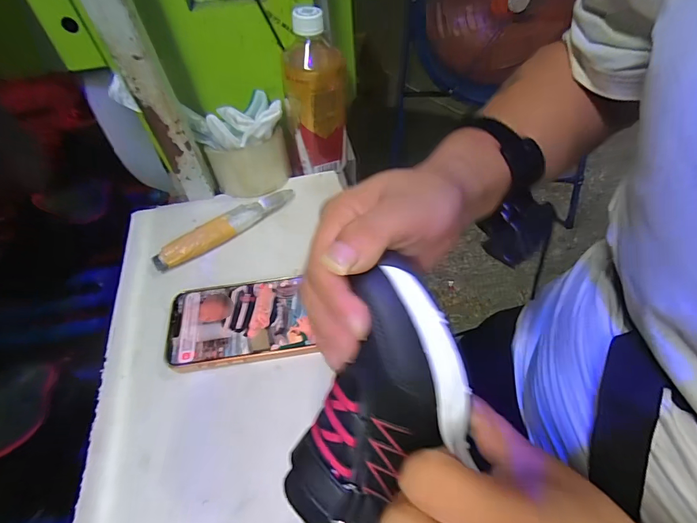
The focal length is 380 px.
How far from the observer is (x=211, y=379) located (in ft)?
1.090

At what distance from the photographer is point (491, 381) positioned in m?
0.459

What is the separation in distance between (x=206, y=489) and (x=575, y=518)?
24.2 centimetres

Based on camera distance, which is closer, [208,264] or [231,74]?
[208,264]

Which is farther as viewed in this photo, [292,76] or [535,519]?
[292,76]

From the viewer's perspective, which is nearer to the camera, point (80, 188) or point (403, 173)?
point (403, 173)

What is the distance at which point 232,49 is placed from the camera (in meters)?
0.439

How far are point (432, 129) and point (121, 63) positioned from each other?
2067 millimetres

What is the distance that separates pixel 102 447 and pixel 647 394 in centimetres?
39.5

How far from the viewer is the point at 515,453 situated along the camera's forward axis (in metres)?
0.190

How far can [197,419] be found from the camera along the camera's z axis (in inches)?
12.38

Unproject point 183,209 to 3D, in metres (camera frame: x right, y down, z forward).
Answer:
(-0.200, -0.063, 0.465)

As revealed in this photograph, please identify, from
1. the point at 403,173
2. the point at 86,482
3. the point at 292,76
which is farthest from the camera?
the point at 292,76

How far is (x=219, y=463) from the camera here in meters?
0.294

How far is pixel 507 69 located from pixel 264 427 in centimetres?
161.7

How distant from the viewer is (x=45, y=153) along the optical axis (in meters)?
0.528

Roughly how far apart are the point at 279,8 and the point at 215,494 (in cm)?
45.6

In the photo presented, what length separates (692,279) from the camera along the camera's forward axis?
187mm

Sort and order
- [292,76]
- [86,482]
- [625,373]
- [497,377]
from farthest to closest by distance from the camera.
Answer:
[497,377] > [292,76] > [86,482] > [625,373]

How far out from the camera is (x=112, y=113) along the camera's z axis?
45.2cm

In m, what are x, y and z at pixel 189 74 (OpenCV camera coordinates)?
(-0.188, -0.220, 0.453)

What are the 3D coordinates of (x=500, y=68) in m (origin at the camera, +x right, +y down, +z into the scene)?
(0.579, -0.735, 1.462)
